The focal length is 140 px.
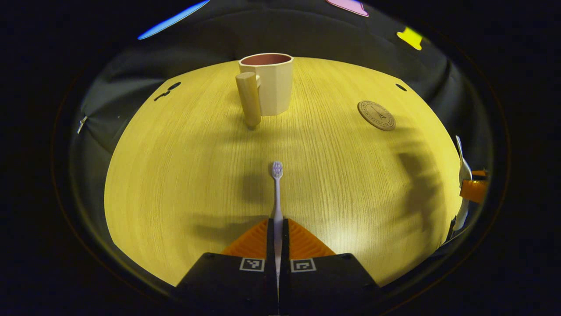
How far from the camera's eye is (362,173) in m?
0.16

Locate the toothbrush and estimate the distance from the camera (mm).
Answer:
(276, 193), 149 mm

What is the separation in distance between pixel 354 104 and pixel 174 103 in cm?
40.7

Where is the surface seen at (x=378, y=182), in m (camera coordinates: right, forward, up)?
(0.137, 0.157, -0.034)

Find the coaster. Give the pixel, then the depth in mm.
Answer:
(376,115), 215 mm

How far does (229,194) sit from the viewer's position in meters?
0.15

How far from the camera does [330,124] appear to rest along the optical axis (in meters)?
0.20

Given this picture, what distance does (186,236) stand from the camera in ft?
0.41

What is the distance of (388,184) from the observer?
0.507 feet

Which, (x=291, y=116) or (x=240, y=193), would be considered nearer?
(x=240, y=193)

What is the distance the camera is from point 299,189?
6.14 inches

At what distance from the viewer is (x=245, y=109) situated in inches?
6.23

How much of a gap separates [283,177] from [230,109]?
6.48 inches

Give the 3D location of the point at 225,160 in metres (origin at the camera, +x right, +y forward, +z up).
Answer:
(-0.071, 0.174, 0.001)

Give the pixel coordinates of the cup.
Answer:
(267, 85)

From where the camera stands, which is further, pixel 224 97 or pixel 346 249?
pixel 224 97

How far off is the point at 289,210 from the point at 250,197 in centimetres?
4.7

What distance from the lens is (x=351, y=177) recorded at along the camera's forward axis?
162mm

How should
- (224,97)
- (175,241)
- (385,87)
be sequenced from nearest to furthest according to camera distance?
(175,241) < (224,97) < (385,87)

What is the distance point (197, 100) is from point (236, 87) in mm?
93
